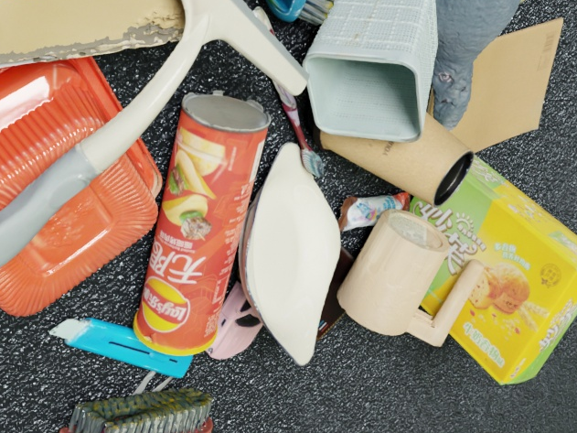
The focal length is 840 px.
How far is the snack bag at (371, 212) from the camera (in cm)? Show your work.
Edge pixels: (340, 216), (409, 201)
True span across the view ≈ 7.5 cm
Apparent span = sqrt((409 - 340)^2 + (216 - 201)^2) = 71 px
Distance from the camera = focal length * true span / apparent span = 840 * 7.5 / 71 = 88.7 cm
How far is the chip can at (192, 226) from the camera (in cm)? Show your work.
Edge pixels: (229, 96), (172, 354)
True span across the view ≈ 21.5 cm
Apparent span = sqrt((229 - 172)^2 + (354 - 96)^2) = 264 px
Distance from the camera = focal length * true span / apparent span = 840 * 21.5 / 264 = 68.4 cm
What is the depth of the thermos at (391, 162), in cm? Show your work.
Edge pixels: (318, 127), (450, 196)
True span across the view ≈ 13.4 cm
Apparent span = sqrt((450 - 318)^2 + (196 - 127)^2) = 149 px
Distance from the camera = focal length * true span / apparent span = 840 * 13.4 / 149 = 75.5 cm
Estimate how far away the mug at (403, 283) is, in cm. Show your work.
Edge pixels: (430, 223), (370, 331)
True span across the view ≈ 12.8 cm
Apparent span = sqrt((430 - 370)^2 + (331 - 223)^2) = 124 px
Distance from the camera = focal length * true span / apparent span = 840 * 12.8 / 124 = 86.7 cm
